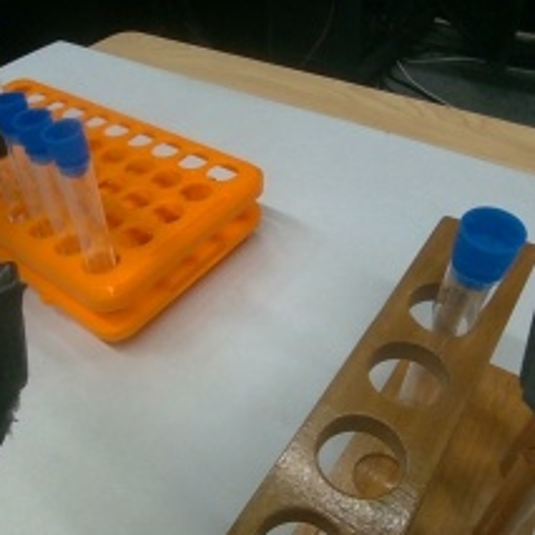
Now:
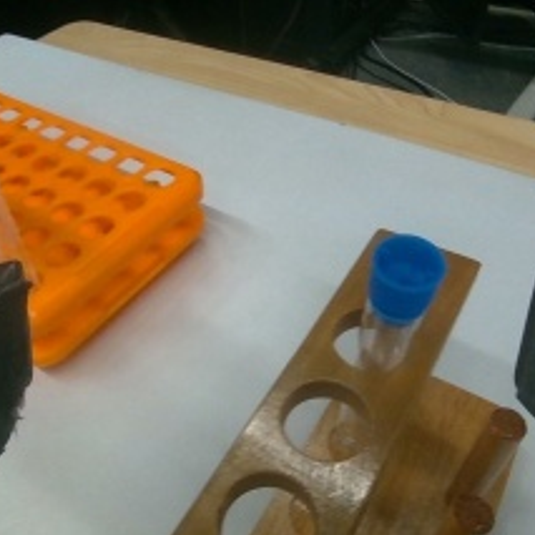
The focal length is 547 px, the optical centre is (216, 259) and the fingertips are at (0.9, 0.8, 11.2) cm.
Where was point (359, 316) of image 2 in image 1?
[434, 289]
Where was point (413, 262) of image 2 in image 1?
[496, 229]
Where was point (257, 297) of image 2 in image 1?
[311, 288]
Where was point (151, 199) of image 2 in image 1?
[216, 192]
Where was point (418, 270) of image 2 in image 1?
[501, 236]
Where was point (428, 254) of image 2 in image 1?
[511, 222]
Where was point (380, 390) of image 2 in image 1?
[454, 351]
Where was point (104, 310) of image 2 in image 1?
[170, 291]
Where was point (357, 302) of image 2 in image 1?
[430, 276]
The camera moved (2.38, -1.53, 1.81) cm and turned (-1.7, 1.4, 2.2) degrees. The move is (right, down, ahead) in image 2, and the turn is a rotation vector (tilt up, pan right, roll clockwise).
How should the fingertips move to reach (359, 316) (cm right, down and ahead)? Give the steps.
Match in image 1: (434, 289)
Lens distortion: small
Without the rotation = (434, 289) rotated by (1.7, -1.4, -2.2) degrees = (419, 264)
Disparity in x = 419 - 359 = 60 px
Pixels from centre = 419 - 216 = 203 px
Depth = (focal length * move right - pixels from centre * move ahead) / disparity = (547 * 2.38 - 203 * 1.81) / 60 = (1301.86 - 367.43) / 60 = 934.43 / 60 = 15.6 cm
Right of the camera = (x - centre x) * depth / focal length = (359 - 216) * 15.6 / 547 = 4.1 cm
Down from the camera = (y - centre y) * depth / focal length = (316 - 259) * 15.6 / 547 = 1.6 cm
Offset = (right, down, depth) - fingertips = (4.1, 1.6, 15.6) - (0.9, 0.8, 11.2) = (3.2, 0.8, 4.4) cm
Between the fingers? no
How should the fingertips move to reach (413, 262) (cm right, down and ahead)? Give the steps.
Match in image 1: (496, 229)
Lens distortion: small
Without the rotation = (496, 229) rotated by (1.7, -1.4, -2.2) degrees = (478, 203)
Disparity in x = 478 - 413 = 65 px
Pixels from centre = 478 - 216 = 262 px
Depth = (focal length * move right - pixels from centre * move ahead) / disparity = (547 * 2.38 - 262 * 1.81) / 65 = (1301.86 - 474.22) / 65 = 827.64 / 65 = 12.7 cm
Right of the camera = (x - centre x) * depth / focal length = (413 - 216) * 12.7 / 547 = 4.6 cm
Down from the camera = (y - centre y) * depth / focal length = (262 - 259) * 12.7 / 547 = 0.1 cm
Offset = (right, down, depth) - fingertips = (4.6, 0.1, 12.7) - (0.9, 0.8, 11.2) = (3.7, -0.7, 1.5) cm
Between the fingers? no
